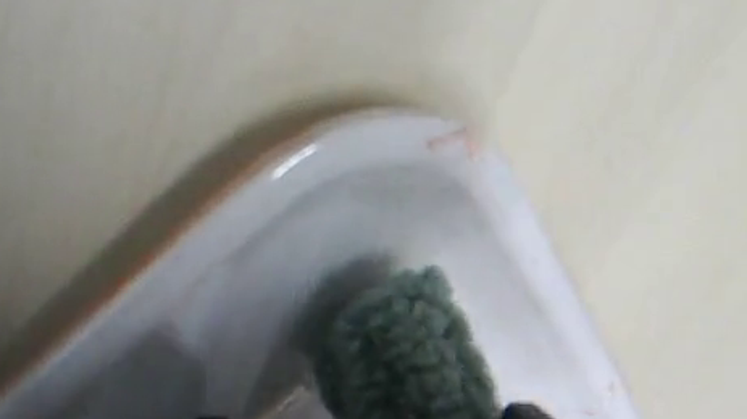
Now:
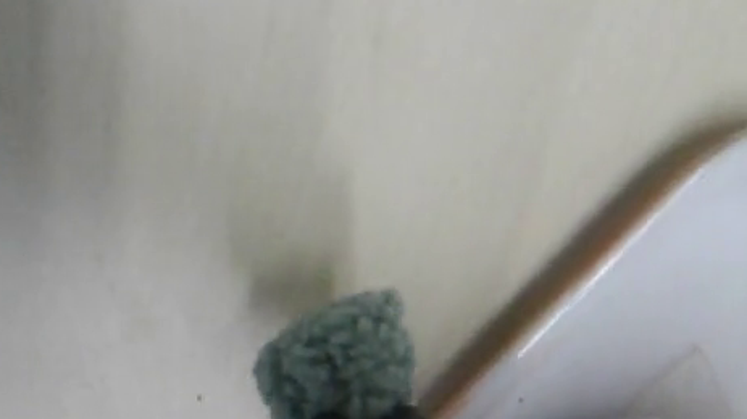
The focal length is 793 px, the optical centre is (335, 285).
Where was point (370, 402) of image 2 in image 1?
moved
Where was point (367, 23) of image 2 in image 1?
out of view
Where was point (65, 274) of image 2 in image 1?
out of view
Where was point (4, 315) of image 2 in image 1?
out of view
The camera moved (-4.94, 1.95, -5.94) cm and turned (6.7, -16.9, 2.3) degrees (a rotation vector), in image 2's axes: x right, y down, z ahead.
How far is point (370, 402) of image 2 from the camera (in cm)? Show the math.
Same point in image 1: it moved, so can't triangulate
Estimated depth ≈ 12.4 cm
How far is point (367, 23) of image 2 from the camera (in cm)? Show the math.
Same point in image 1: out of view, so can't triangulate
Estimated depth ≈ 12.9 cm
